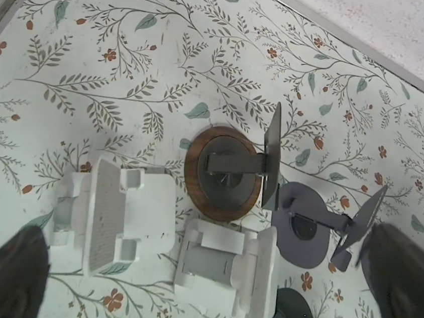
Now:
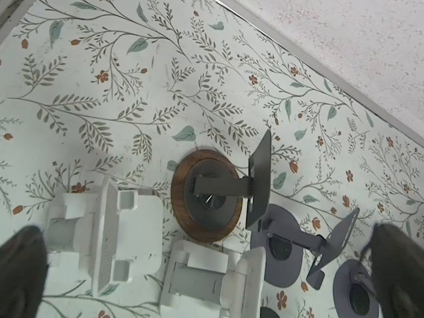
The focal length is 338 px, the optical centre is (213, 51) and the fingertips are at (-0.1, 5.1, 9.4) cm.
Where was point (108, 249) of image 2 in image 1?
[105, 229]
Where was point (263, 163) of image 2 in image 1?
[276, 139]
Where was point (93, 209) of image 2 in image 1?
[88, 188]
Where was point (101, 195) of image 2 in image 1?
[93, 174]
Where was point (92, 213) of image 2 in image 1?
[86, 191]
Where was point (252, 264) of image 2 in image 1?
[263, 245]
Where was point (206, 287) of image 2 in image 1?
[217, 268]
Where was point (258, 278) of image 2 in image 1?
[269, 260]
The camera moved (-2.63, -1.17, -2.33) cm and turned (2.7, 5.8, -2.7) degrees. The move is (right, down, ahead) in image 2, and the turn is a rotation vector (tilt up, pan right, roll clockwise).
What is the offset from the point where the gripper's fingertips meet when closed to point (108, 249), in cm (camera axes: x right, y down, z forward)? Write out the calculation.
Same point in image 1: (105, 229)
Lens distortion: small
With the camera's turn undone = (105, 229) rotated by (-2.7, -5.8, 2.7) degrees = (53, 251)
Shift in x = 53 - 108 = -55 px
Pixels from centre = 53 - 213 = -160 px
Depth = (focal length · move right - pixels from centre · move ahead) / shift = (338 · (-2.63) - (-160) · (-2.33)) / (-55) = (-888.94 - 372.8) / (-55) = -1261.74 / (-55) = 22.9 cm
Right of the camera ≈ -7.1 cm
Down from the camera ≈ 12.6 cm
Offset = (right, down, depth) - fingertips = (-7.1, 12.6, 22.9) - (-0.1, 5.1, 9.4) = (-7.0, 7.5, 13.5) cm
Would closing now pinch that exact spot? no
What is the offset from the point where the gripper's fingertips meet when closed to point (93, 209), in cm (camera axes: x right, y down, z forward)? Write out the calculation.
Same point in image 1: (88, 188)
Lens distortion: small
With the camera's turn undone = (88, 188) rotated by (-2.7, -5.8, 2.7) degrees = (37, 206)
Shift in x = 37 - 93 = -56 px
Pixels from centre = 37 - 213 = -176 px
Depth = (focal length · move right - pixels from centre · move ahead) / shift = (338 · (-2.63) - (-176) · (-2.33)) / (-56) = (-888.94 - 410.08) / (-56) = -1299.02 / (-56) = 23.2 cm
Right of the camera ≈ -8.2 cm
Down from the camera ≈ 10.2 cm
Offset = (right, down, depth) - fingertips = (-8.2, 10.2, 23.2) - (-0.1, 5.1, 9.4) = (-8.1, 5.1, 13.8) cm
Would closing now pinch that exact spot? no
